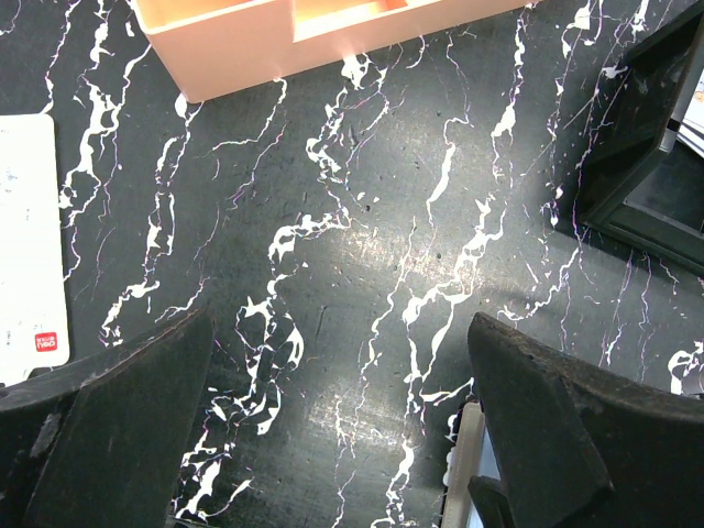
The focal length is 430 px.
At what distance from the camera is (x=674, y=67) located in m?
0.29

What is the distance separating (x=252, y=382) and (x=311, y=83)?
223 mm

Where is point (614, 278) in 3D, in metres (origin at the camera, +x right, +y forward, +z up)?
(0.210, 0.332, -0.009)

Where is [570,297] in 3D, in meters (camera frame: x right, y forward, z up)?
(0.173, 0.328, -0.023)

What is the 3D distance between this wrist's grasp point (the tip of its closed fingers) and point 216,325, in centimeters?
18.0

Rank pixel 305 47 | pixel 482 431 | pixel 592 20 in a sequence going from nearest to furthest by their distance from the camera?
pixel 305 47
pixel 482 431
pixel 592 20

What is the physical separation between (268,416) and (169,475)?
0.642ft

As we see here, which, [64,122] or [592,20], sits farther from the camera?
[592,20]

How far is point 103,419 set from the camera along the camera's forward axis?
0.273 feet

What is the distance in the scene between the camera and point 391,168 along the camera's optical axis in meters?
0.32

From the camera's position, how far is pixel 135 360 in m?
0.10

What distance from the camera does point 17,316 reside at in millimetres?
290

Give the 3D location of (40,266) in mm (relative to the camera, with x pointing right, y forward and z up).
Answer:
(-210, 294, 0)

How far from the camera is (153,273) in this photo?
0.30 m

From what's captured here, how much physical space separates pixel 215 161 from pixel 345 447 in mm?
226

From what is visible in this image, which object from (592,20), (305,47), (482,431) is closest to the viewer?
(305,47)

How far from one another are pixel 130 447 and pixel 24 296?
0.863 feet

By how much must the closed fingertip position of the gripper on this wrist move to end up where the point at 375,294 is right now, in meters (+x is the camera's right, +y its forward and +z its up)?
(0.025, 0.166, -0.001)

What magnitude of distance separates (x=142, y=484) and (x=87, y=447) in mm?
28

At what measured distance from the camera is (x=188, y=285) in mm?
304

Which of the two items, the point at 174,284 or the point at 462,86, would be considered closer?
the point at 174,284

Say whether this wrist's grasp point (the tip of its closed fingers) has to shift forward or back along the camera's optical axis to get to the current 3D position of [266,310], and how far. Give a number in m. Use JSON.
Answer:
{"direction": "forward", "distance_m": 0.159}

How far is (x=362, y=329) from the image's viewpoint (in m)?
0.31

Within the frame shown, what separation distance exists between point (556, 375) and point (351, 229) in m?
0.24

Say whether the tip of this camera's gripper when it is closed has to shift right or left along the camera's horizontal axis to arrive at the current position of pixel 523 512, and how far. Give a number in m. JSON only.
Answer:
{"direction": "right", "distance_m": 0.045}

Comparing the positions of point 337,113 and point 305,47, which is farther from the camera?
point 337,113

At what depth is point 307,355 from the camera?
12.15 inches
